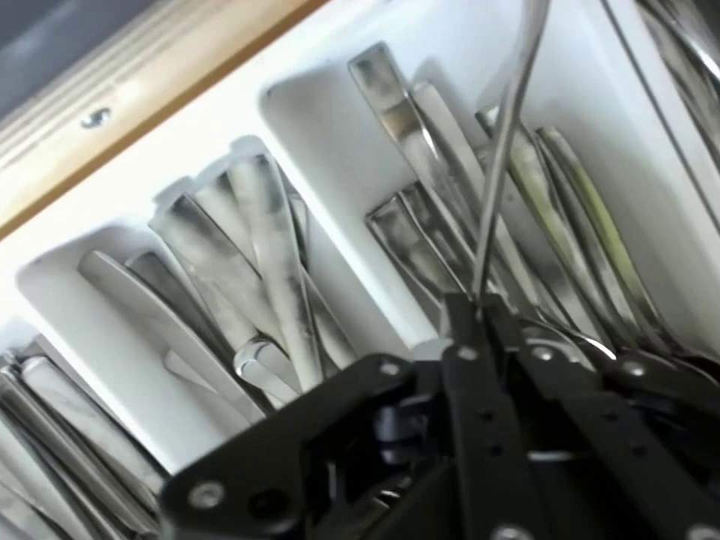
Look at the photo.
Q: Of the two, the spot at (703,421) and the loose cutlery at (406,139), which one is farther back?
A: loose cutlery at (406,139)
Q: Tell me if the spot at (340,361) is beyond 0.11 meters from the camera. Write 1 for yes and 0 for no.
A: 1
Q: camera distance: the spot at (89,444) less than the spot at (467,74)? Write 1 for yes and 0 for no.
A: 0
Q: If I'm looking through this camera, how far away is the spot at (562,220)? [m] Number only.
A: 0.238
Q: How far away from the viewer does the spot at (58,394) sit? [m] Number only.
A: 0.259
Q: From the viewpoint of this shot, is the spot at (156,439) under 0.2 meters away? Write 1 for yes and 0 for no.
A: 0
